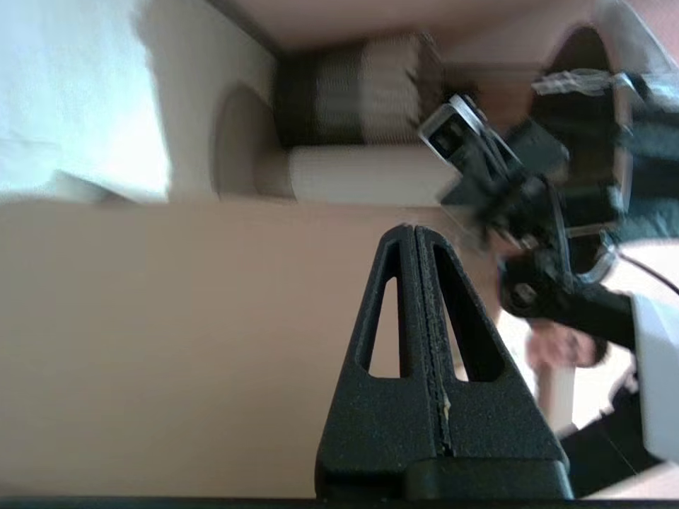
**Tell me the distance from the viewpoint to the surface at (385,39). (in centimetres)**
92.8 cm

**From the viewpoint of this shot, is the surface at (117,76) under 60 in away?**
yes

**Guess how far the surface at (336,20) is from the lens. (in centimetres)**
88.7 cm

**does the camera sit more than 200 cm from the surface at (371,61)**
no

